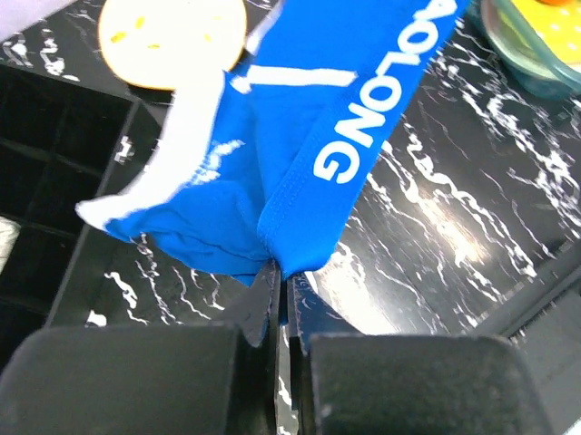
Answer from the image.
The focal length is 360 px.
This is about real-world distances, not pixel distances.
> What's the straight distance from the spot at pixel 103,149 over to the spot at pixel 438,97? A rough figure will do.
18 inches
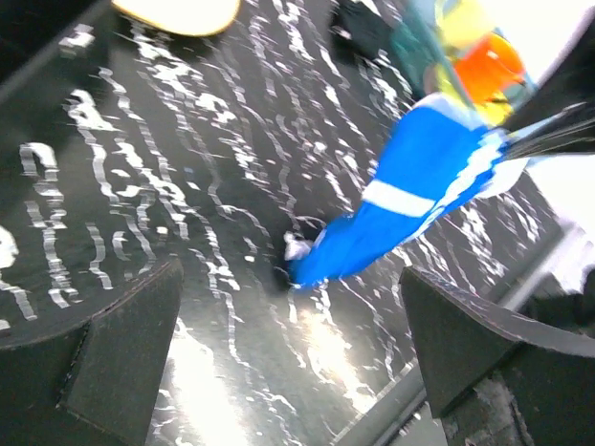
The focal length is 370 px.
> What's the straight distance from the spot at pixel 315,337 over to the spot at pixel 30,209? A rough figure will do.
11 inches
